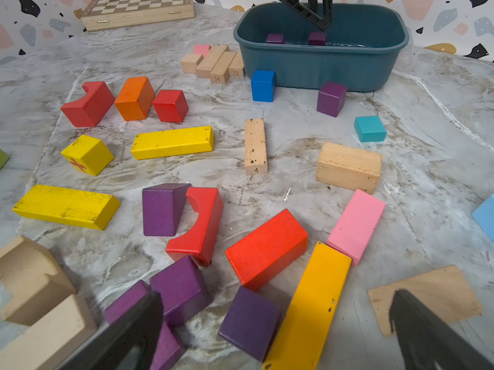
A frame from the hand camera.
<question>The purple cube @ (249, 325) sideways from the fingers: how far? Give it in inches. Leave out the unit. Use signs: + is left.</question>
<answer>+0.7</answer>
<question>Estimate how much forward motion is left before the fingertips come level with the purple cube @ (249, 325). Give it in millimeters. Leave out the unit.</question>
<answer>28</answer>
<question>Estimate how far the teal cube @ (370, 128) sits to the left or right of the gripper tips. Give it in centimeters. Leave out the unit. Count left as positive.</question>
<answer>-10.6</answer>
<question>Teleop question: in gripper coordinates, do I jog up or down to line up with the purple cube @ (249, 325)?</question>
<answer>down</answer>
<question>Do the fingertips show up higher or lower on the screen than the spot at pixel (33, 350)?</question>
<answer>higher</answer>
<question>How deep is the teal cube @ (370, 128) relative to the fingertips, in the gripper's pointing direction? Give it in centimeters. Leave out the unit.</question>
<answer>20.7</answer>
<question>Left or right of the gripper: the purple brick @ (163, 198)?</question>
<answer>left</answer>
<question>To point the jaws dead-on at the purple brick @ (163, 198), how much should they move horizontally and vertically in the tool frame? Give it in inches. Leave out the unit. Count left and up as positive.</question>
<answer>[+4.2, -1.2]</answer>
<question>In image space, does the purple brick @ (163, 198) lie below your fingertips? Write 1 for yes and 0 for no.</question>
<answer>0</answer>
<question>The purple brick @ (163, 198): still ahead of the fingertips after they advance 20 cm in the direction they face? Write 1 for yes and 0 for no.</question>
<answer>0</answer>
